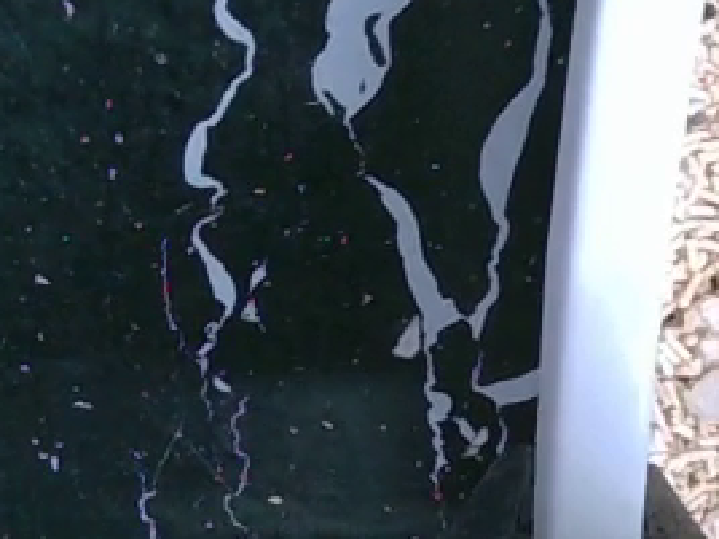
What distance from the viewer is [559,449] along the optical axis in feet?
0.342

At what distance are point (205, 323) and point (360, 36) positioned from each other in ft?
0.174

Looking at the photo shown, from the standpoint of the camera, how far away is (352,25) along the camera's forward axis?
0.183 meters

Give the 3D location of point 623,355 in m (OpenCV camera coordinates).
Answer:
(0.024, 0.008, 0.102)

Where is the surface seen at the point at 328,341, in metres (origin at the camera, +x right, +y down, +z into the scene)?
(-0.004, 0.012, 0.200)

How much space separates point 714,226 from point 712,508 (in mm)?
54

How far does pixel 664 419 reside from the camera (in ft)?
0.642

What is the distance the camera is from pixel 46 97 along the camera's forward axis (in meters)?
0.185

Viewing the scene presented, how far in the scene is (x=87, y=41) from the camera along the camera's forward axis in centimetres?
18.3

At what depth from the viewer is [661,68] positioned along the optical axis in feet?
0.313

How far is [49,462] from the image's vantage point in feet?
0.672

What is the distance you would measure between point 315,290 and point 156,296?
2.5cm

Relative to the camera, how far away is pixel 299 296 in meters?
0.197

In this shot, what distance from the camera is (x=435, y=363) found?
0.662 ft

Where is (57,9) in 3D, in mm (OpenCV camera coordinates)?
(-42, -37, 181)

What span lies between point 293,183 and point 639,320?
3.85 inches

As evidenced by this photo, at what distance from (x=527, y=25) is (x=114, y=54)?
62 mm

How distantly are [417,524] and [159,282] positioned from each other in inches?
2.48
